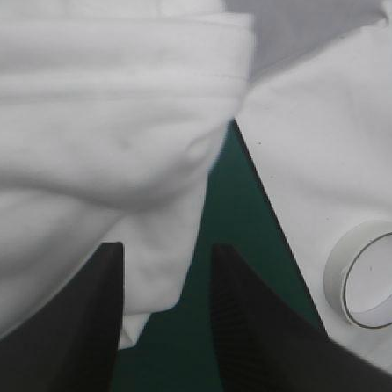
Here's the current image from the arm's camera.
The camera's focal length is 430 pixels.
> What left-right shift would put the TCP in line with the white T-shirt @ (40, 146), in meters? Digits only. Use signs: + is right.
-0.050
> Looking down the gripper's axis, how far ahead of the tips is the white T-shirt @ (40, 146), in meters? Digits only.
0.058
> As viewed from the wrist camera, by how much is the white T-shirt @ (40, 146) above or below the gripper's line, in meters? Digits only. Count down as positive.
-0.018
